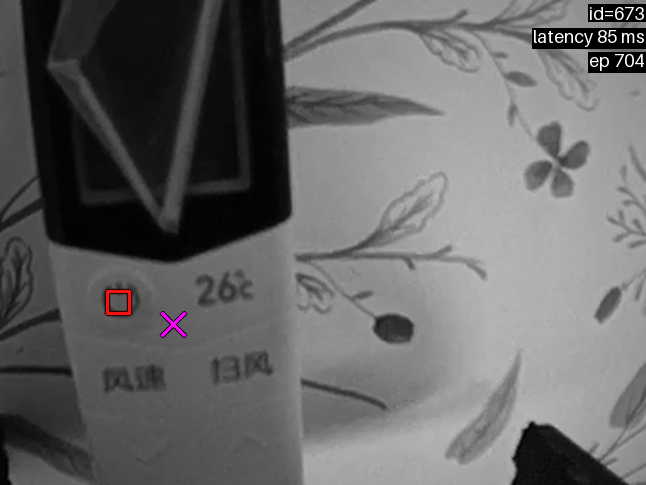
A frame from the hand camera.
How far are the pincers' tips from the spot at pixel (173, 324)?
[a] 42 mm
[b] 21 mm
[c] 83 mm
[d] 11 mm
[a]
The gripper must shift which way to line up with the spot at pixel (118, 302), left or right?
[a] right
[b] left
[b]
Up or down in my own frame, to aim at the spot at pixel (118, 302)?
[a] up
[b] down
[a]
